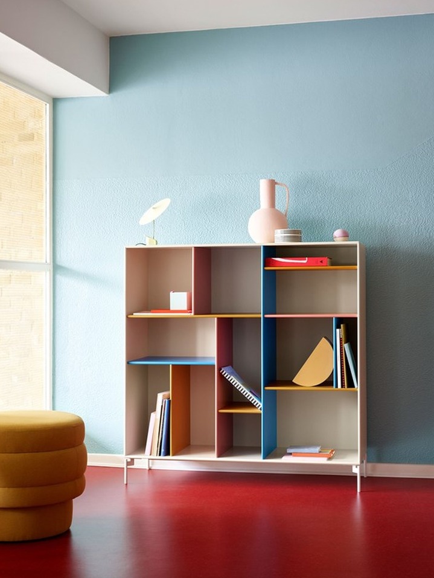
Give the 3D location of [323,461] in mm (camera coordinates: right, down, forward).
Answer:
(650, 1052, 4948)

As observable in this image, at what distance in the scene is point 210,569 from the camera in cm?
352

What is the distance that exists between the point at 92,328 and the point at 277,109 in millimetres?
2043

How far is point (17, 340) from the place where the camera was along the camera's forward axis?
18.1ft

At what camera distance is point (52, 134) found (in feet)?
19.6

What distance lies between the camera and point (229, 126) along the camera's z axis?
18.5 ft

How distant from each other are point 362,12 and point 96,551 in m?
3.71

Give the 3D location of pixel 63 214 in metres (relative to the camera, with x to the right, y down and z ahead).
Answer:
(-1.13, -0.55, 5.96)

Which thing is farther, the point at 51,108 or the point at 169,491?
the point at 51,108

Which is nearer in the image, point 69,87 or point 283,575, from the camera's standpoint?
point 283,575

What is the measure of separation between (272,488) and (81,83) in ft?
9.86

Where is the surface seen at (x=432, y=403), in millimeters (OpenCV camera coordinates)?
(1405, 748, 5270)

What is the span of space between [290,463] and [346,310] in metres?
1.06

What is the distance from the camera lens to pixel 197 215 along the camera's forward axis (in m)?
5.67

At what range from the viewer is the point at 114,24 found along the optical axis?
5603 mm

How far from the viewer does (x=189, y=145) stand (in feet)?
18.7

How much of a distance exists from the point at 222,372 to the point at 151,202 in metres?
1.39

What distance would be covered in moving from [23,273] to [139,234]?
85 cm

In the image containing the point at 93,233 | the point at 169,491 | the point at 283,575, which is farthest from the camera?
the point at 93,233

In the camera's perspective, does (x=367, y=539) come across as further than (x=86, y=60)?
No

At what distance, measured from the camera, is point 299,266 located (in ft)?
16.4

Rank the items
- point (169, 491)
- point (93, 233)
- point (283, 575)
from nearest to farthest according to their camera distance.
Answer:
point (283, 575)
point (169, 491)
point (93, 233)

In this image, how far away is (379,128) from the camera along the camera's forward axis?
5.36 m
